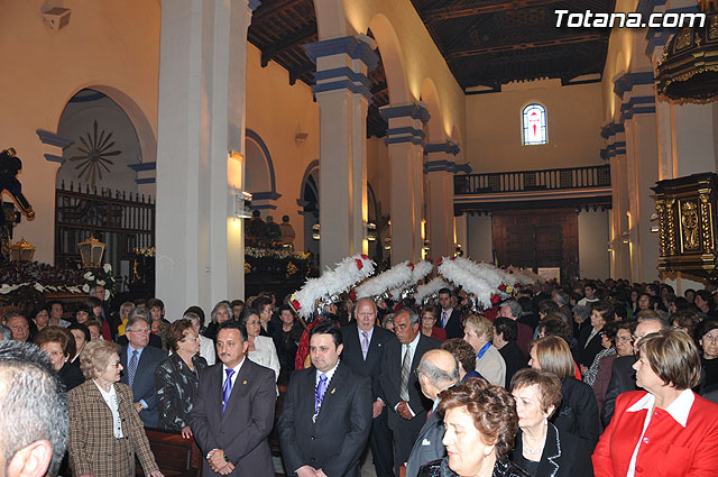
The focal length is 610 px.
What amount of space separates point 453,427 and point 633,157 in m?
15.1

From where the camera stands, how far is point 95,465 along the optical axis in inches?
143

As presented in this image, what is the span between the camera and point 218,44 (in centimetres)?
866

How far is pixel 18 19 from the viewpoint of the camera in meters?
12.4

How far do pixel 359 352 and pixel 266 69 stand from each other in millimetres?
17047

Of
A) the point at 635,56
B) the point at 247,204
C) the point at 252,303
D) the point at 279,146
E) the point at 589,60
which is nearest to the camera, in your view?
the point at 252,303

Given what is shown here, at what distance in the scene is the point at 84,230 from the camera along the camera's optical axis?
529 inches

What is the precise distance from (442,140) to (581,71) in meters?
9.18

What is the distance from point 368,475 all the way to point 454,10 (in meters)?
18.1

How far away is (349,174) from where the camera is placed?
42.3ft

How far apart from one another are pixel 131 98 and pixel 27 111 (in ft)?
9.57

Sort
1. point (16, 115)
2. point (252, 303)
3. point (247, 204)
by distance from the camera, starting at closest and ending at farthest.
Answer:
1. point (252, 303)
2. point (247, 204)
3. point (16, 115)

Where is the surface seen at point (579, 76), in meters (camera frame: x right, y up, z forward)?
(10.43, 7.64, 28.77)

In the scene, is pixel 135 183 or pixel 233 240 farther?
pixel 135 183

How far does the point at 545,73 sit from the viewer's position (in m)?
28.1

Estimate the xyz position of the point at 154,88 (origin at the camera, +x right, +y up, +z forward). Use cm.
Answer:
(-538, 395, 1598)

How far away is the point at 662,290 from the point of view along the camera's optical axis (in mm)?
10328

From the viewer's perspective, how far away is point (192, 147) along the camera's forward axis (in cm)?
809

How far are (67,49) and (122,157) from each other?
4.43 meters

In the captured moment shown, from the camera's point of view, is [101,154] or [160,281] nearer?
[160,281]

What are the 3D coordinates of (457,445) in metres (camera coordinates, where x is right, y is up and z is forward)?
(0.36, -0.75, 2.21)

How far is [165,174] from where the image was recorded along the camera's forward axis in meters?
8.21

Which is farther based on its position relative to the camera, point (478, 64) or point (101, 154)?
point (478, 64)
